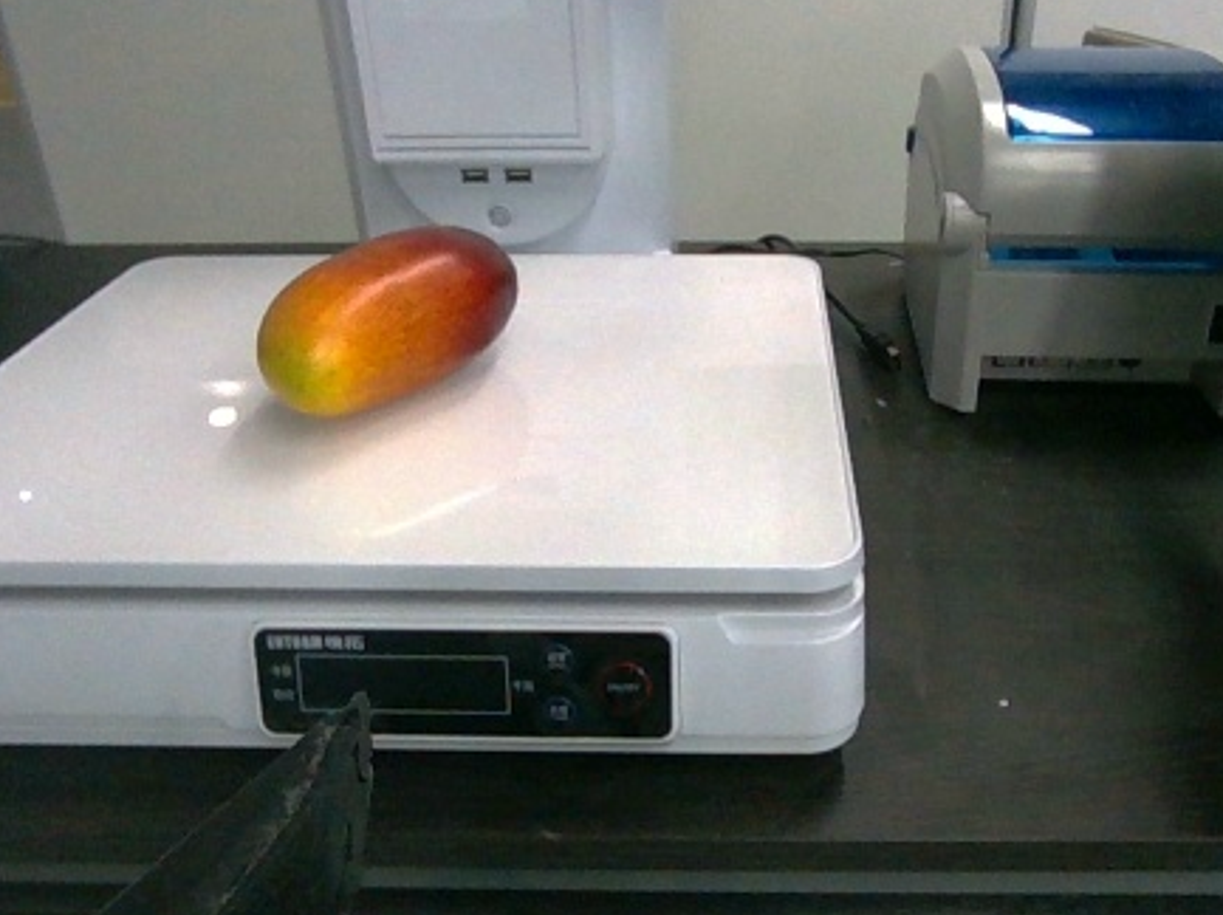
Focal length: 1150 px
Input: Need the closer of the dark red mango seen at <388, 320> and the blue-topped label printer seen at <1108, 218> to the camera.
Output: the dark red mango
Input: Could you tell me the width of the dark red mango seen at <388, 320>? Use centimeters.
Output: 5.8 cm
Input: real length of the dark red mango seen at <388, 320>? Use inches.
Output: 4.2 in
